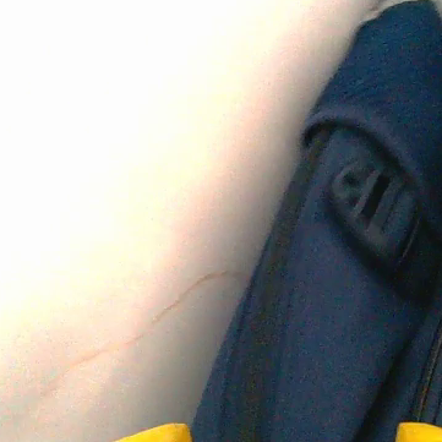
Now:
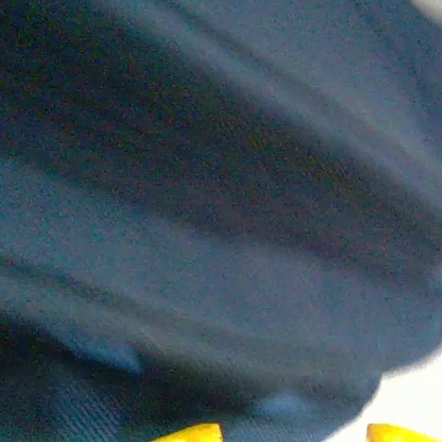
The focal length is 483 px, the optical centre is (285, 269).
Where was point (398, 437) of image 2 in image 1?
on the gripper
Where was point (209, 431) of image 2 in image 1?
on the gripper
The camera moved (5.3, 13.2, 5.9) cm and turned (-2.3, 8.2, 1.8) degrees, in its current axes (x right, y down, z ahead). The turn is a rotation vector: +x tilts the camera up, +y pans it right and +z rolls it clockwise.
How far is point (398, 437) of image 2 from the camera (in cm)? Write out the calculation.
In image 1: it moves with the camera, so can't triangulate
Depth by eye: about 8.3 cm
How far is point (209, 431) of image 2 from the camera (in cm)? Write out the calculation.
In image 1: it moves with the camera, so can't triangulate
Depth by eye: about 8.7 cm
